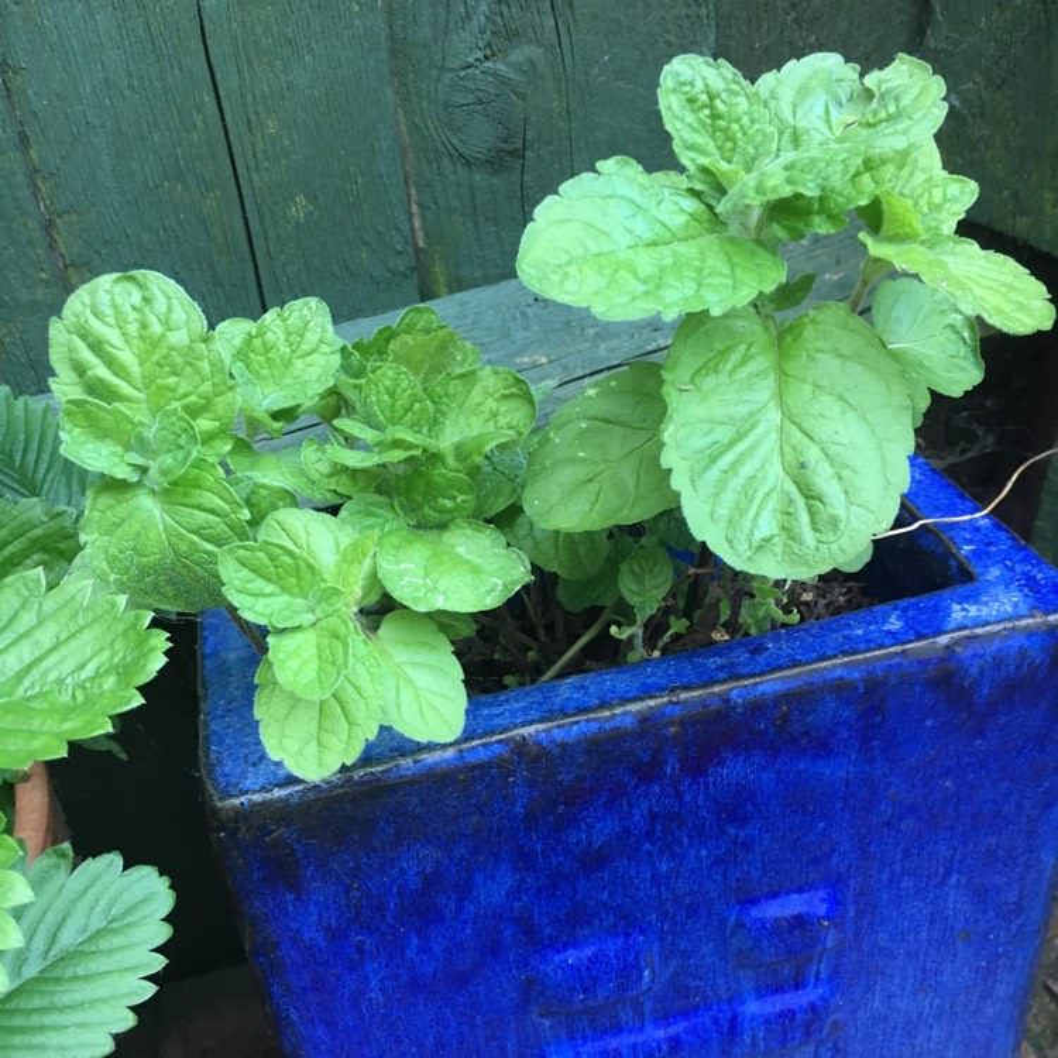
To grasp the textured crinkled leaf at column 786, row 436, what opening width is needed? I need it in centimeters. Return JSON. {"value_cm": 7.2}
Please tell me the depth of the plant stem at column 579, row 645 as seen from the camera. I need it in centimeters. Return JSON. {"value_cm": 55.3}
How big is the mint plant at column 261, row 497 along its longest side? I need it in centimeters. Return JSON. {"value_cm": 16.6}
